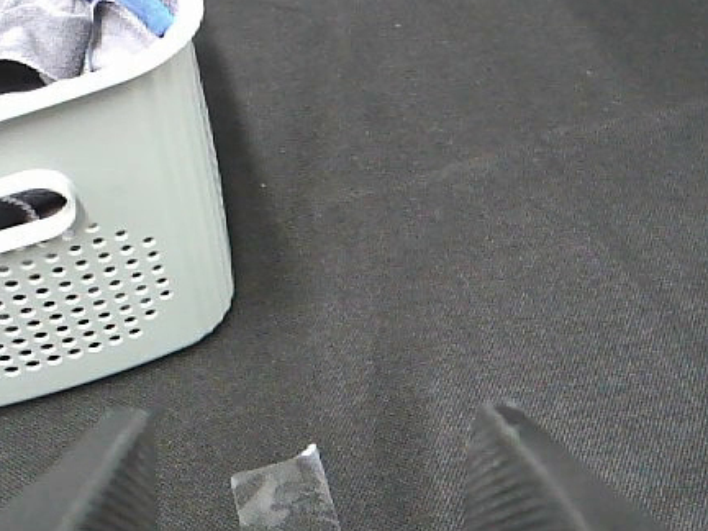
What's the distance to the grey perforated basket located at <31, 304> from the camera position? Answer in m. 0.361m
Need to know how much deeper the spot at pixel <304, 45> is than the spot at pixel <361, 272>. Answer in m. 0.148m
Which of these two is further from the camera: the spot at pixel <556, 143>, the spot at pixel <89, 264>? The spot at pixel <556, 143>
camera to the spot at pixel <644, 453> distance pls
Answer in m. 0.399m
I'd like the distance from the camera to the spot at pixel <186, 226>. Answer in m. 0.371m
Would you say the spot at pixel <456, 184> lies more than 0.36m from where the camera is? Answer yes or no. Yes
